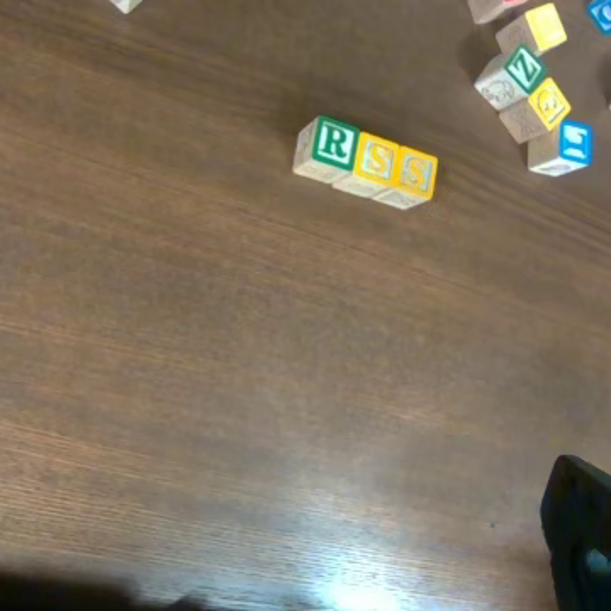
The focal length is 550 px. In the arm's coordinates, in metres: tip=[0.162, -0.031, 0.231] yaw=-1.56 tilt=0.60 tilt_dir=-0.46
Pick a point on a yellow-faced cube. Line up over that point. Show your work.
Yellow-faced cube: at (367, 180)
Where the gripper would land: (112, 390)
Error right in the picture ≈ 0.156 m
Error up in the picture ≈ 0.135 m
Picture right, in the arm's axes = (cos(yaw), sin(yaw)) = (cos(-1.56), sin(-1.56)) = (0.011, -1.000)
Picture up, in the arm's axes = (-sin(yaw), cos(yaw)) = (1.000, 0.011)
Move = error right × picture right + error up × picture up = 0.156 × (0.011, -1.000) + 0.135 × (1.000, 0.011) = (0.137, -0.155) m
Target = tip + move = (0.162, -0.031) + (0.137, -0.155) = (0.299, -0.186) m
Length of the move = √(0.137² + (-0.155)²) = 0.207 m
Lined up to begin with (within 0.02 m)? 0.207 ≥ 0.02, so no
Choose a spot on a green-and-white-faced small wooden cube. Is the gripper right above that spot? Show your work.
Green-and-white-faced small wooden cube: at (326, 153)
Where the gripper would land: (112, 390)
Error right in the picture ≈ 0.126 m
Error up in the picture ≈ 0.149 m
Picture right, in the arm's axes = (cos(yaw), sin(yaw)) = (cos(-1.56), sin(-1.56)) = (0.011, -1.000)
Picture up, in the arm's axes = (-sin(yaw), cos(yaw)) = (1.000, 0.011)
Move = error right × picture right + error up × picture up = 0.126 × (0.011, -1.000) + 0.149 × (1.000, 0.011) = (0.150, -0.124) m
Target = tip + move = (0.162, -0.031) + (0.150, -0.124) = (0.312, -0.155) m
Length of the move = √(0.150² + (-0.124)²) = 0.195 m
Lined up (within 0.02 m)? 0.195 ≥ 0.02, so no
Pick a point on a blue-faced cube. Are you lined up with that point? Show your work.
Blue-faced cube: at (560, 151)
Where the gripper would land: (112, 390)
Error right in the picture ≈ 0.319 m
Error up in the picture ≈ 0.174 m
Picture right, in the arm's axes = (cos(yaw), sin(yaw)) = (cos(-1.56), sin(-1.56)) = (0.011, -1.000)
Picture up, in the arm's axes = (-sin(yaw), cos(yaw)) = (1.000, 0.011)
Move = error right × picture right + error up × picture up = 0.319 × (0.011, -1.000) + 0.174 × (1.000, 0.011) = (0.178, -0.317) m
Target = tip + move = (0.162, -0.031) + (0.178, -0.317) = (0.340, -0.348) m
Length of the move = √(0.178² + (-0.317)²) = 0.364 m
Lined up (within 0.02 m)? 0.364 ≥ 0.02, so no
